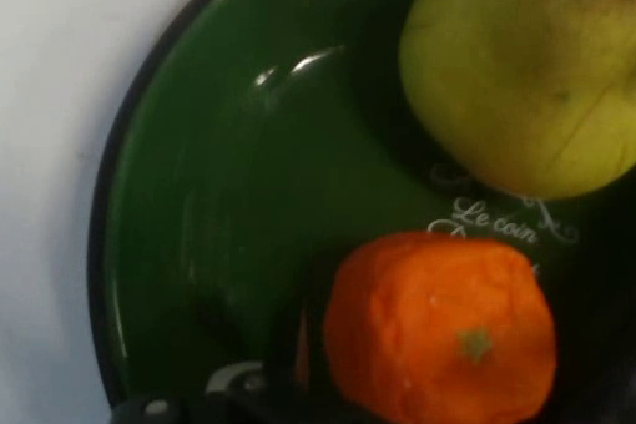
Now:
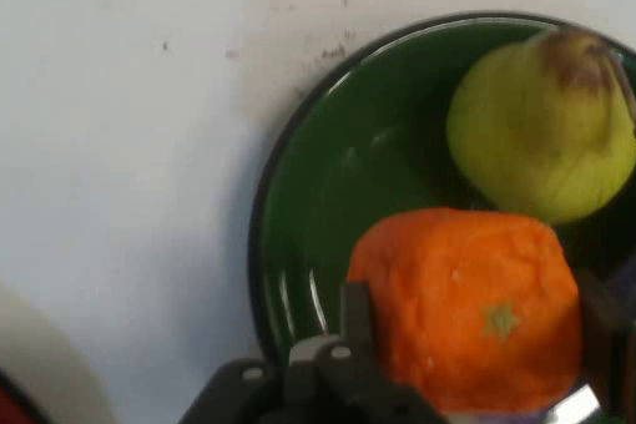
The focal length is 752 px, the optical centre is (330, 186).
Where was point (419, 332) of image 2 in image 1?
moved
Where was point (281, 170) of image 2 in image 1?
[148, 111]
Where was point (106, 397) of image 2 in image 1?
out of view
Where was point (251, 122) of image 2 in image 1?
[117, 39]
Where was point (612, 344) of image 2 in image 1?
on the gripper
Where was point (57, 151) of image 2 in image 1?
out of view
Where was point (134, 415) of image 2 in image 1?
out of view
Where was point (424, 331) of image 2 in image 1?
moved
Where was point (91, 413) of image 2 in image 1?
out of view
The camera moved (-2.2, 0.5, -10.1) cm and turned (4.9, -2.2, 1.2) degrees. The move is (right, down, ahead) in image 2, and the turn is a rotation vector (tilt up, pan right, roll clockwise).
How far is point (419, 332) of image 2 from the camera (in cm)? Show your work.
In image 1: it moved, so can't triangulate
Depth ≈ 15.7 cm
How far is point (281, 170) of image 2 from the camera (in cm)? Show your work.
In image 1: (148, 111)
Lens distortion: small
Corrected for the turn = (148, 111) rotated by (-4.9, 2.2, -1.2) degrees = (178, 179)
Disparity in x = 178 - 281 = -103 px
Pixels from centre = 178 - 330 = -152 px
Depth = (focal length * move right - pixels from centre * move ahead) / disparity = (752 * (-2.2) - (-152) * (-10.1)) / (-103) = (-1654.4 - 1535.2) / (-103) = -3189.6 / (-103) = 31.0 cm
